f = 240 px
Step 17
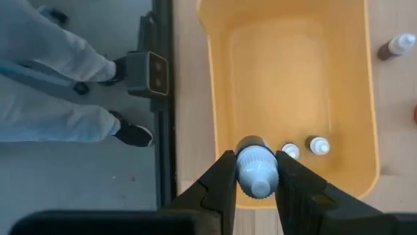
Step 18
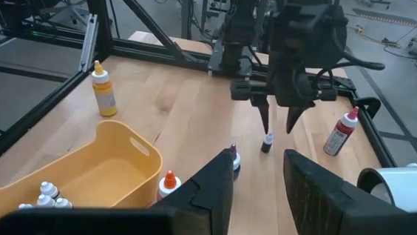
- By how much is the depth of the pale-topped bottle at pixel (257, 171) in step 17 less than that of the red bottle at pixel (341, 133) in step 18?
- 40.0 cm
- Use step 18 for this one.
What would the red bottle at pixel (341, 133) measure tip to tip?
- ~11.7 cm
